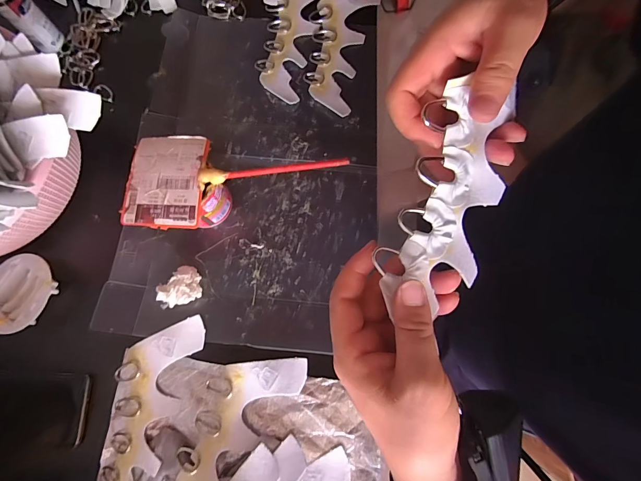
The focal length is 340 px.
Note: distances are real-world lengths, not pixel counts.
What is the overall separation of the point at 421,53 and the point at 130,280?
1.250 ft

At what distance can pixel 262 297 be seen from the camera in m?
0.393

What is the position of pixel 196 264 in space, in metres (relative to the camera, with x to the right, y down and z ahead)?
(-0.148, 0.029, 0.403)

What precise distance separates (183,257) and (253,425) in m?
0.207

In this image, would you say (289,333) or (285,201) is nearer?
(289,333)

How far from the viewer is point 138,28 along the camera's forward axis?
1.612 feet

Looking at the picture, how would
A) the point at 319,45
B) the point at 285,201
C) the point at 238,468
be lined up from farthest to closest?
the point at 319,45 > the point at 285,201 > the point at 238,468

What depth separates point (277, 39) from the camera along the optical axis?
468 millimetres

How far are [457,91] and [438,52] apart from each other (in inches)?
0.96

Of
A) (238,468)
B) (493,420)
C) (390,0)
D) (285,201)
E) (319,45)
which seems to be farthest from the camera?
(390,0)

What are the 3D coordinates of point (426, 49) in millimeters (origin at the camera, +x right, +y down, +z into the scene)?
(60, -108, 191)

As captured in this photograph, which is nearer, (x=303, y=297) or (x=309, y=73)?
(x=303, y=297)

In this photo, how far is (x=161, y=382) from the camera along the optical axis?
1.230ft

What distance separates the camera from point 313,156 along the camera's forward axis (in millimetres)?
427

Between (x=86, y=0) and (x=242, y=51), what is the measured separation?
0.239 metres

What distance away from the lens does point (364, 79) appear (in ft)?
1.488

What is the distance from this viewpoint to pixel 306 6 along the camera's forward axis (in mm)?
476

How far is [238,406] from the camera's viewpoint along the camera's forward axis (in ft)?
1.183

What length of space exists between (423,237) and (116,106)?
0.461m

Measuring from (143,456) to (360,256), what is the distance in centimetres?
33.0

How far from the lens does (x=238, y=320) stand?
38.5 cm

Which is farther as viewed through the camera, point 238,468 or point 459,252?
point 238,468

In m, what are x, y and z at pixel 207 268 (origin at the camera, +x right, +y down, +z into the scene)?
(-0.135, 0.033, 0.401)
